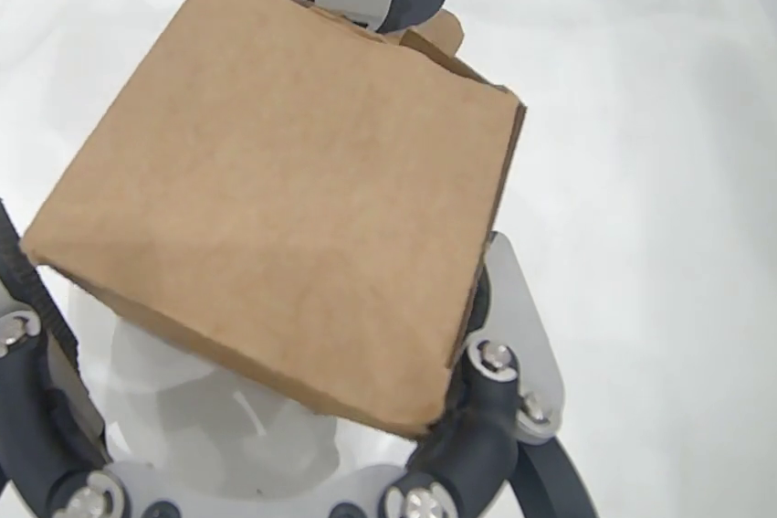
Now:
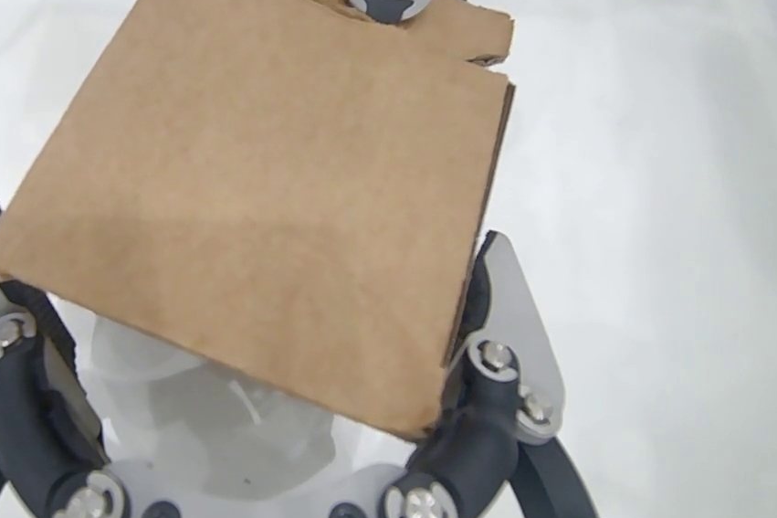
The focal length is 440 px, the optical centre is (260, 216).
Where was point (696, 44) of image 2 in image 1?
[695, 53]
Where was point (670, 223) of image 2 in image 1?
[675, 229]
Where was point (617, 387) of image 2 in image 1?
[627, 394]
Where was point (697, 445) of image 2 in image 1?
[709, 451]
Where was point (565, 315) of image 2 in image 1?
[572, 321]
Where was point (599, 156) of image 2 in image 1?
[601, 164]
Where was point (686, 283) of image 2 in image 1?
[693, 289]
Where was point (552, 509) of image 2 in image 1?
on the gripper
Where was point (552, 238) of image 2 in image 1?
[557, 245]
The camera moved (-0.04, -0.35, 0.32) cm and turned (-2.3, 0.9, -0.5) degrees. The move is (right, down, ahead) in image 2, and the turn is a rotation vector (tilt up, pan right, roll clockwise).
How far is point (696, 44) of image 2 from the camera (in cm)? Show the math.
In image 1: (695, 53)
Lens distortion: too large to triangulate
Estimated depth ≈ 22.8 cm
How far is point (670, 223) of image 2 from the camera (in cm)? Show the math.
In image 1: (675, 229)
Lens distortion: too large to triangulate
Estimated depth ≈ 18.8 cm
